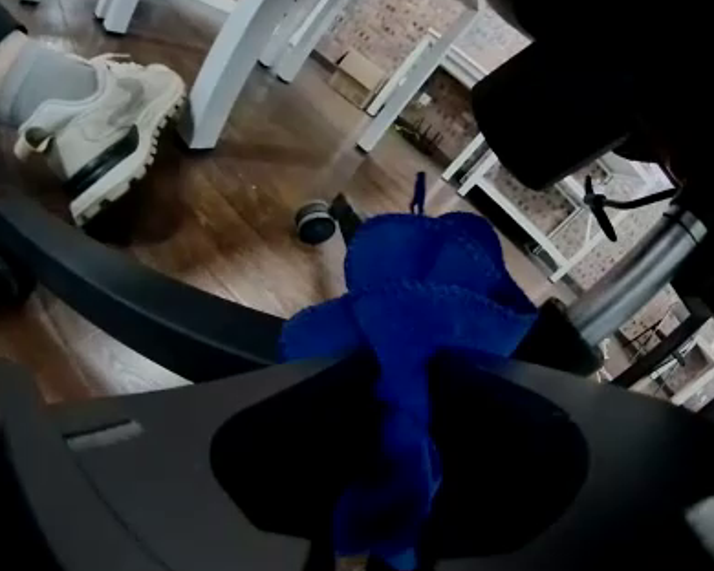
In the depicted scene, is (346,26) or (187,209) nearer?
(187,209)

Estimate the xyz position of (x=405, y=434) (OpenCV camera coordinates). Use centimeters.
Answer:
(1.7, 5.8, 10.5)

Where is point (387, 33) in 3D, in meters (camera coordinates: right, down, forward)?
(0.200, -2.226, 1.814)

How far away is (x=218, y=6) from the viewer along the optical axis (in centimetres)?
137.5

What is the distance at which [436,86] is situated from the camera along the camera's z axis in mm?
1884

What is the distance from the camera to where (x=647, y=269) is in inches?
3.86

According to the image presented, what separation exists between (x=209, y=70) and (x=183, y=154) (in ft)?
0.454

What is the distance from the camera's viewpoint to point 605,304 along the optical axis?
0.115m

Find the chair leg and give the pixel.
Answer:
(127, 295)

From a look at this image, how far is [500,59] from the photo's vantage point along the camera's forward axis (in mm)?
1592

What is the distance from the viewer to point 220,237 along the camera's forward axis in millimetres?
348

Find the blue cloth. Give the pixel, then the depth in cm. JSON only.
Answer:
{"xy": [427, 279], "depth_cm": 10.5}

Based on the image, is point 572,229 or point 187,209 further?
point 572,229

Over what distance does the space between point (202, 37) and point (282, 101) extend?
0.472m

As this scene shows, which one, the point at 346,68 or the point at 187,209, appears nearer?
the point at 187,209

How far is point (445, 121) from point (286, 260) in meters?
2.267

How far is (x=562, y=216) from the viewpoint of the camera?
1.987 metres

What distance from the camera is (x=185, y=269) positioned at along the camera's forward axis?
292mm

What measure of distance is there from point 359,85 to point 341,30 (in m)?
1.111
